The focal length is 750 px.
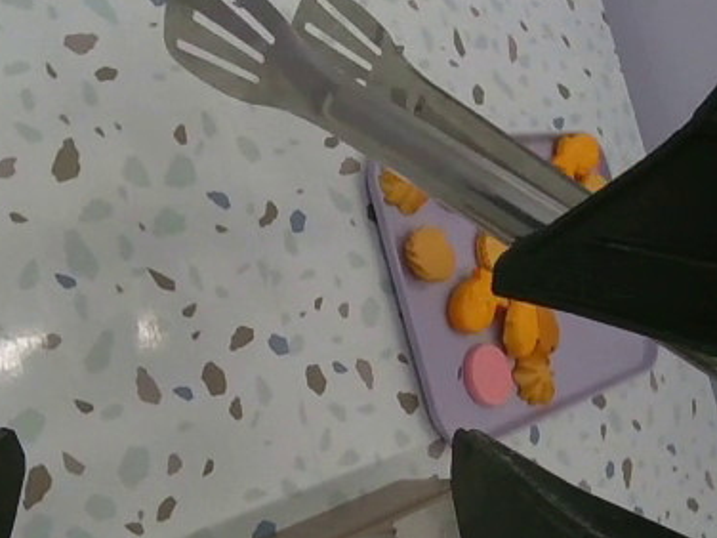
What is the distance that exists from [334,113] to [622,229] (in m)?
0.104

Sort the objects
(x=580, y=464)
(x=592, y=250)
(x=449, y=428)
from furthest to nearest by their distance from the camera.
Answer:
(x=580, y=464) > (x=449, y=428) > (x=592, y=250)

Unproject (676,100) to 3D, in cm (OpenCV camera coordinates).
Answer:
(32.1, -17.1, 80.9)

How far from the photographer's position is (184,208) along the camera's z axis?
0.412 m

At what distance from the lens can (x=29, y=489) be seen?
0.319 metres

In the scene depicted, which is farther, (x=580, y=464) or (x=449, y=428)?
(x=580, y=464)

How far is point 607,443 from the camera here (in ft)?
2.074

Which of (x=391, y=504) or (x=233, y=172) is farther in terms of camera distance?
(x=233, y=172)

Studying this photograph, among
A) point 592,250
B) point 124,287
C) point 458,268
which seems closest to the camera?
point 592,250

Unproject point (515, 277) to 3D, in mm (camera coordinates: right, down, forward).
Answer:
(52, 3, 257)

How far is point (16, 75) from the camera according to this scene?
0.364m

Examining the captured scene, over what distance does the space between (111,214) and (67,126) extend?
5.0 centimetres

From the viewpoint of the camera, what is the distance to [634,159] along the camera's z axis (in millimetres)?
779

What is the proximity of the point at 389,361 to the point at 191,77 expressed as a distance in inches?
8.52

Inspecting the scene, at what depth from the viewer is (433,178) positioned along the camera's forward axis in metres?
0.263

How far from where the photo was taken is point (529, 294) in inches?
10.04

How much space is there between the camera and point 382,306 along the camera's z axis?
0.497 meters

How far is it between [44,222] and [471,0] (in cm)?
43.7

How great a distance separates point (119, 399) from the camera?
358 millimetres

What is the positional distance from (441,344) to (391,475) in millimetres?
102

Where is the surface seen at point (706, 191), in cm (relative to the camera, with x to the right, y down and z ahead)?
(9.5, -2.1, 21.7)

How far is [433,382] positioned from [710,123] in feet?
1.057

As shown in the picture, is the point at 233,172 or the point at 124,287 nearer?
the point at 124,287
